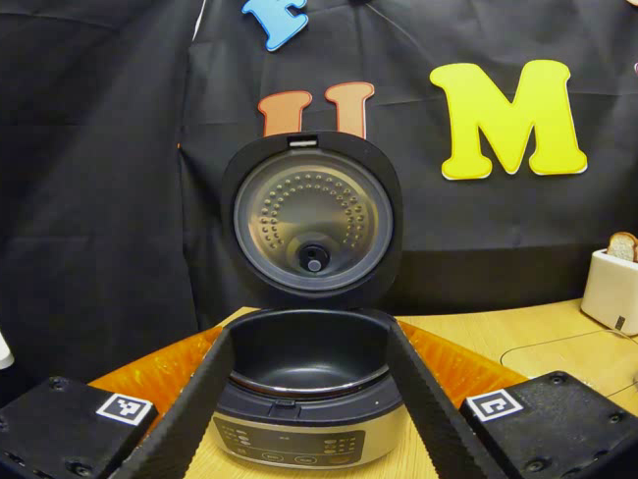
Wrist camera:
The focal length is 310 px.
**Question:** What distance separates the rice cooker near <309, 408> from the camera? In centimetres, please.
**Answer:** 18.3 centimetres

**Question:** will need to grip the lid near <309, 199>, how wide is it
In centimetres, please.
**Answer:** 21.0 centimetres

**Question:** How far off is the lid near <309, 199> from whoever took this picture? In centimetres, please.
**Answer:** 35.5 centimetres

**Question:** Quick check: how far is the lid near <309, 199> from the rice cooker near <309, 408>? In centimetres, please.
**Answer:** 24.6 centimetres

